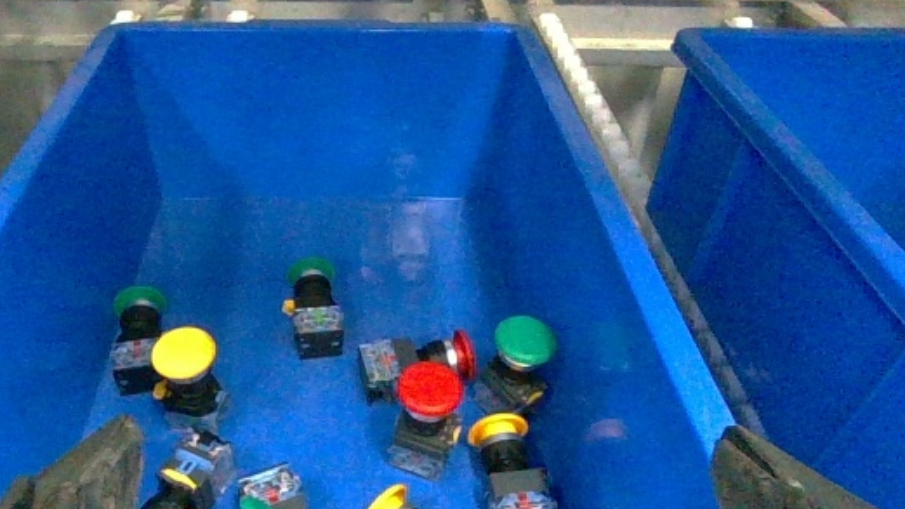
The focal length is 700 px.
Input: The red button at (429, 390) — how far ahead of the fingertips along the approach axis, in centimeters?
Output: 25.3 centimeters
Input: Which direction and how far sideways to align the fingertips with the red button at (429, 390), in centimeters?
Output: right: 3.6 centimeters
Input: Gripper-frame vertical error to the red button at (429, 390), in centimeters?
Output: down: 18.9 centimeters
